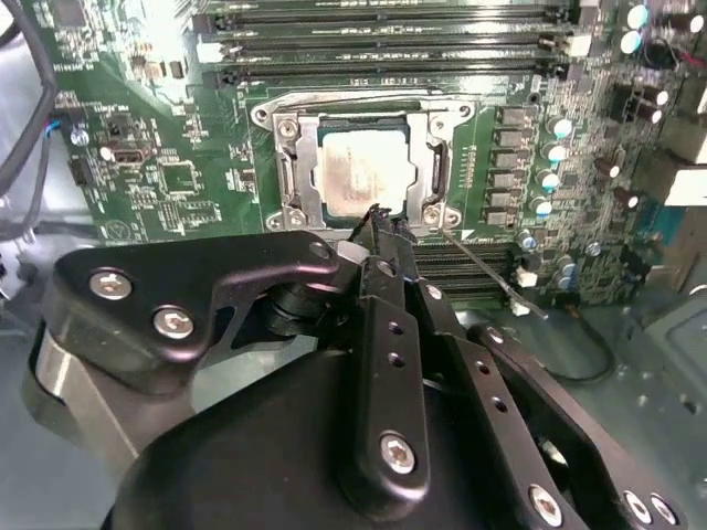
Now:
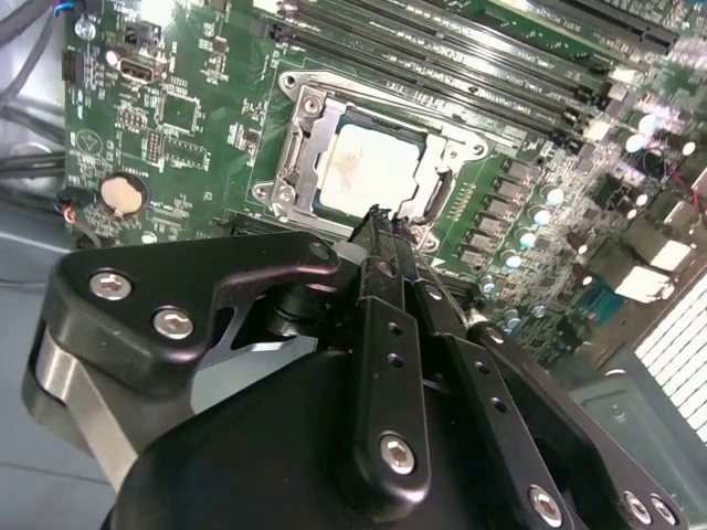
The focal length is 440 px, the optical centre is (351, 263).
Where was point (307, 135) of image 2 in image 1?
[294, 157]
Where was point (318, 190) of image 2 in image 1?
[323, 204]
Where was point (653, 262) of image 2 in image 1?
[699, 159]
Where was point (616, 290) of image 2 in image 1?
[666, 203]
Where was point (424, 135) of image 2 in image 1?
[404, 116]
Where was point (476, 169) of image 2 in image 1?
[470, 130]
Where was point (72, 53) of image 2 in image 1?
[77, 161]
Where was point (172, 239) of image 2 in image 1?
hidden
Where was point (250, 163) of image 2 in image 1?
[255, 201]
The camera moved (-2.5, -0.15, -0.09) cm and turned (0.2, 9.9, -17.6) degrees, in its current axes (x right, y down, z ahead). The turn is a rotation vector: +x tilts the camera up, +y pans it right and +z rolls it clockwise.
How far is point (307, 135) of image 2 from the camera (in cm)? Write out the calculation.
Same point in image 1: (294, 157)
Lens distortion: small
With the camera's turn undone = (294, 157) rotated by (-0.2, -9.9, 17.6) degrees = (252, 131)
Disparity in x = 252 − 307 = -55 px
Pixels from centre = 252 − 351 = -99 px
Depth = (focal length × move right − pixels from centre × move ahead) / disparity = (440 × (-2.5) − (-99) × (-0.09)) / (-55) = (-1100 − 8.91) / (-55) = -1108.91 / (-55) = 20.2 cm
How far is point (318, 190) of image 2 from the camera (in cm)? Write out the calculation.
Same point in image 1: (323, 204)
Lens distortion: small
With the camera's turn undone = (323, 204) rotated by (-0.2, -9.9, 17.6) degrees = (266, 187)
Disparity in x = 266 − 318 = -52 px
Pixels from centre = 266 − 351 = -85 px
Depth = (focal length × move right − pixels from centre × move ahead) / disparity = (440 × (-2.5) − (-85) × (-0.09)) / (-52) = (-1100 − 7.65) / (-52) = -1107.65 / (-52) = 21.3 cm
